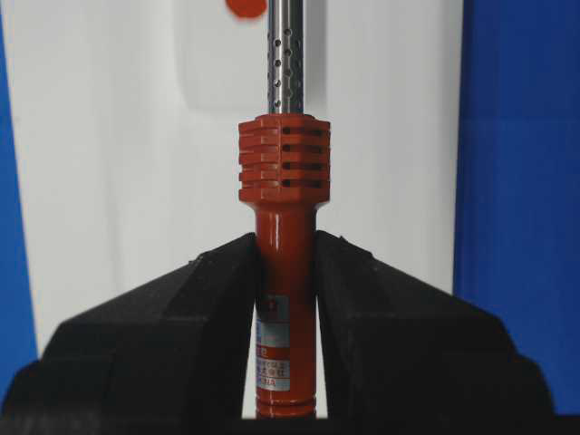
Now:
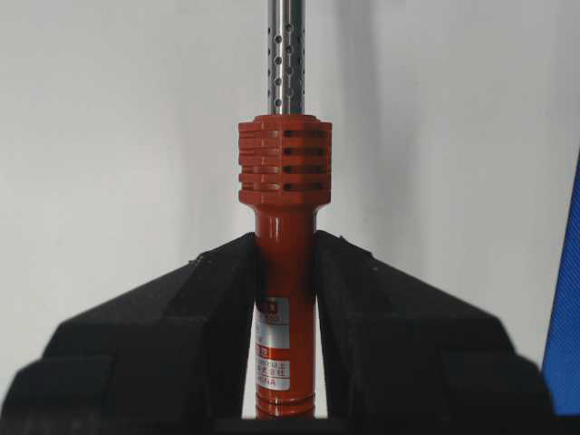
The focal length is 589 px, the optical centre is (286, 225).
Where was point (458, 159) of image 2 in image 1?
[374, 226]
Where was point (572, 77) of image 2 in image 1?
[447, 170]
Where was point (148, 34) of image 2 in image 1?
[163, 148]
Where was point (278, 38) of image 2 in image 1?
moved
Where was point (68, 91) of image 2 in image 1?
[110, 185]
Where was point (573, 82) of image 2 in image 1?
[448, 173]
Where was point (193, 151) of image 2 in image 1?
[192, 223]
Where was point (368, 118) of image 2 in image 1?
hidden
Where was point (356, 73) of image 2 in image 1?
hidden
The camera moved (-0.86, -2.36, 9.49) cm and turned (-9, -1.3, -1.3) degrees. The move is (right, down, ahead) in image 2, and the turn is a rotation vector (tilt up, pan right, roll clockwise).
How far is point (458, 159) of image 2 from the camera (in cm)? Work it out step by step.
In image 1: (374, 226)
Lens distortion: small
Without the rotation = (374, 226) rotated by (9, 1.3, 1.3) degrees = (390, 135)
Disparity in x = 390 - 458 = -68 px
Pixels from centre = 390 - 286 = 104 px
Depth = (focal length × move right - pixels from centre × move ahead) / disparity = (589 × (-0.86) - 104 × 9.49) / (-68) = (-506.54 - 986.96) / (-68) = -1493.5 / (-68) = 22.0 cm
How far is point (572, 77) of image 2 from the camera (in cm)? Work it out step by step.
In image 1: (447, 170)
Lens distortion: small
Without the rotation = (447, 170) rotated by (9, 1.3, 1.3) degrees = (468, 78)
Disparity in x = 468 - 572 = -104 px
Pixels from centre = 468 - 286 = 182 px
Depth = (focal length × move right - pixels from centre × move ahead) / disparity = (589 × (-0.86) - 182 × 9.49) / (-104) = (-506.54 - 1727.18) / (-104) = -2233.72 / (-104) = 21.5 cm
